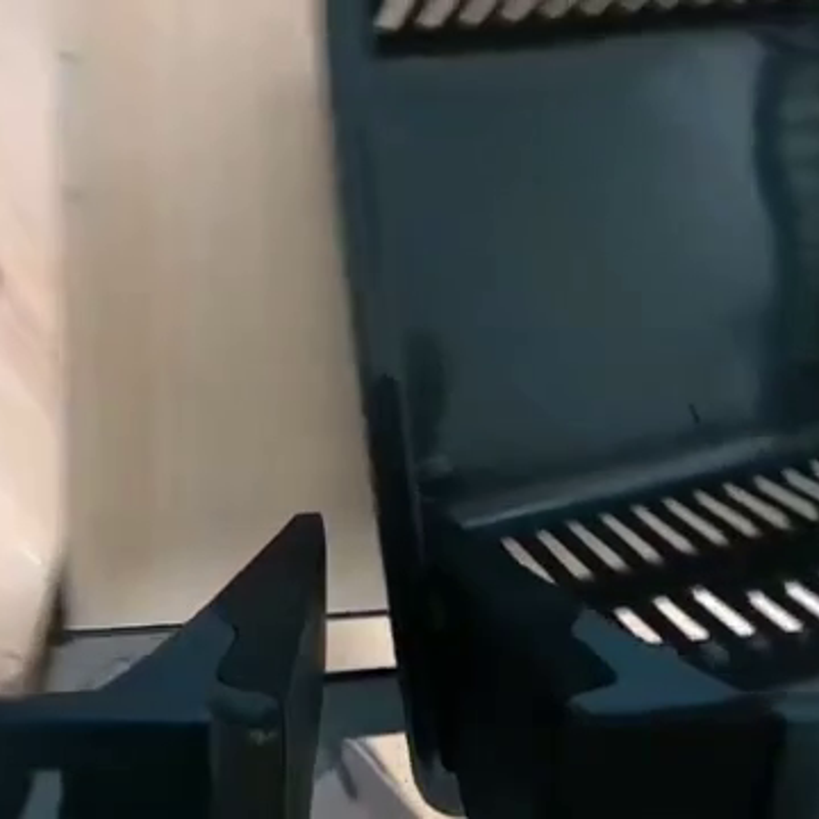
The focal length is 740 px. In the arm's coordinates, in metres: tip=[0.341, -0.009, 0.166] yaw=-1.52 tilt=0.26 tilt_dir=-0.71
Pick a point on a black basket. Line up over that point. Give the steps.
Black basket: pixel (690, 196)
Spot straight below the gripper: (253, 386)
Gap right in the image ≈ 0.125 m
Gap up in the image ≈ 0.066 m
Image right, in the arm's axes = (cos(yaw), sin(yaw)) = (cos(-1.52), sin(-1.52)) = (0.051, -0.999)
Image up, in the arm's axes = (-sin(yaw), cos(yaw)) = (0.999, 0.051)
Move = gap right · image right + gap up · image up = 0.125 · (0.051, -0.999) + 0.066 · (0.999, 0.051) = (0.072, -0.122) m
Goal = tip + move = (0.341, -0.009) + (0.072, -0.122) = (0.413, -0.131) m
Distance to move = √(0.072² + (-0.122)²) = 0.142 m
Lined up before the move (within 0.02 m)? 0.142 ≥ 0.02, so no
